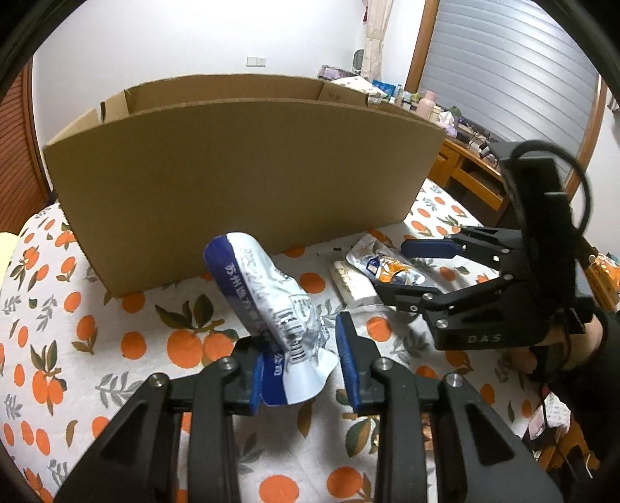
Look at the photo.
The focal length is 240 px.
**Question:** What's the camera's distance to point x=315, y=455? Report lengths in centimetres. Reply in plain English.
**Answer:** In camera coordinates, point x=315, y=455 has a depth of 9.6 centimetres.

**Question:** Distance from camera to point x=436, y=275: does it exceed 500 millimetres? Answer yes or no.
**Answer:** No

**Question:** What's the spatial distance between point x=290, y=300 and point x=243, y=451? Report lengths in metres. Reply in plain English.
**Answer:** In the real scene, point x=290, y=300 and point x=243, y=451 are separated by 0.090 metres, point to point.

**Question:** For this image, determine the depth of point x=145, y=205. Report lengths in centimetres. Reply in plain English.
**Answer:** The z-distance from the camera to point x=145, y=205 is 10.3 centimetres.

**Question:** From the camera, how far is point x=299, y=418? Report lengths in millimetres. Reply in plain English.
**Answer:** Point x=299, y=418 is at a depth of 112 millimetres.

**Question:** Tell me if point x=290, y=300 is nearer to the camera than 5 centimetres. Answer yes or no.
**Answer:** No

